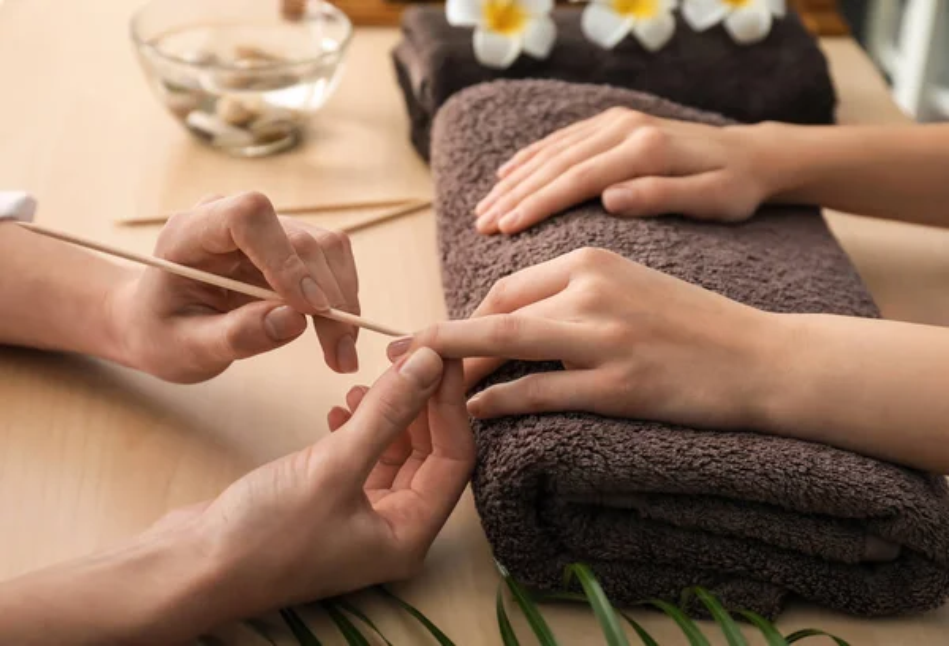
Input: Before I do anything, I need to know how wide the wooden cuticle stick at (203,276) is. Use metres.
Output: 0.004 metres
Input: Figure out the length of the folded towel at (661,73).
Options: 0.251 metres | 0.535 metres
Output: 0.251 metres
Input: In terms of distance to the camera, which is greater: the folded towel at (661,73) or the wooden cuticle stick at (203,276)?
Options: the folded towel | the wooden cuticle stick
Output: the folded towel
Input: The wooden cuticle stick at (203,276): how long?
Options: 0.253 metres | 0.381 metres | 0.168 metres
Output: 0.168 metres
